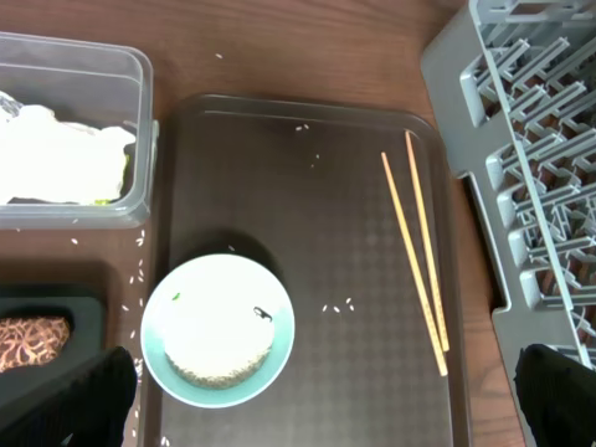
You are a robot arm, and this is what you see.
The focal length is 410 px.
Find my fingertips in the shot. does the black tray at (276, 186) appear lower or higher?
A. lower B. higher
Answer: B.
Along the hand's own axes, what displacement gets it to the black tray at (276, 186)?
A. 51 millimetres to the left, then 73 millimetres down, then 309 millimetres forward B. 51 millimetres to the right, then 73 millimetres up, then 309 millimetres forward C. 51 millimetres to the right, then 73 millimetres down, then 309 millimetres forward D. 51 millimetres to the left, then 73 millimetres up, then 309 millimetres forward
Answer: A.
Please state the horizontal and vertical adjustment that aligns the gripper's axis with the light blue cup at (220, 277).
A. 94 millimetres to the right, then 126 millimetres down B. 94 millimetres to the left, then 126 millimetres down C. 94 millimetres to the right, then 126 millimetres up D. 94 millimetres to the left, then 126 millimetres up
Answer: B.
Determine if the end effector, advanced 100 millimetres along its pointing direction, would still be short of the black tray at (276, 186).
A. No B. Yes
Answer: B.
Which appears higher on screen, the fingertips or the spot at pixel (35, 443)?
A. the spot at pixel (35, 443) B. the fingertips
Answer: B.
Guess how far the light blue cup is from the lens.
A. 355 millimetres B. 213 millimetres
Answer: A.
